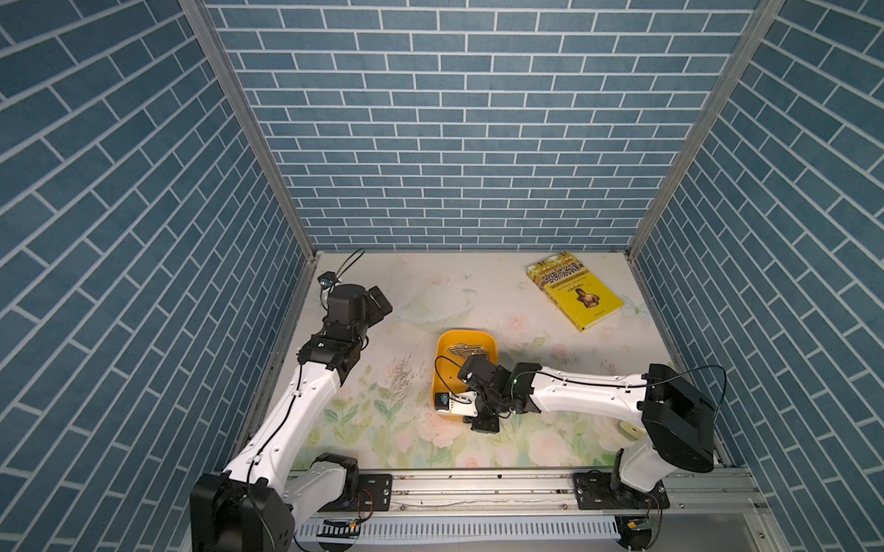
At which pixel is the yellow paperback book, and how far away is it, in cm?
(587, 302), 105.4 cm
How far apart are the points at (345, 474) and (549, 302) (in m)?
0.739
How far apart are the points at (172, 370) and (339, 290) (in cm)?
38.3
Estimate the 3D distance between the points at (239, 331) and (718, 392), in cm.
124.0
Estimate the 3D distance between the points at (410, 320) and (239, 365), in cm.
46.0
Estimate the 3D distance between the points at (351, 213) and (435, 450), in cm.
77.6
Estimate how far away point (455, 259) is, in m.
1.208
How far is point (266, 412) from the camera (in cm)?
87.2
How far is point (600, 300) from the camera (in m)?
1.060
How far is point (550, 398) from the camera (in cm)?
55.4
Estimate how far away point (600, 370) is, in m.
0.952
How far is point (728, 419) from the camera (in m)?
0.847
